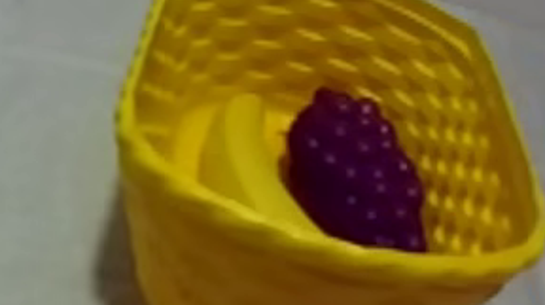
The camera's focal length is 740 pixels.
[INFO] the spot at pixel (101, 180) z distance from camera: 38.1 centimeters
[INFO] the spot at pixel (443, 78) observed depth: 41.5 centimeters
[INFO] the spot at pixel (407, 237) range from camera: 36.1 centimeters
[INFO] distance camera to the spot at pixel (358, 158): 38.2 centimeters
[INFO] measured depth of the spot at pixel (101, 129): 41.1 centimeters
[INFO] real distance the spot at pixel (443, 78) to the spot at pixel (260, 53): 10.9 centimeters
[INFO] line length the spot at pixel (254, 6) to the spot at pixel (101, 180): 13.2 centimeters
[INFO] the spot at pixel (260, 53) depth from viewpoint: 43.7 centimeters
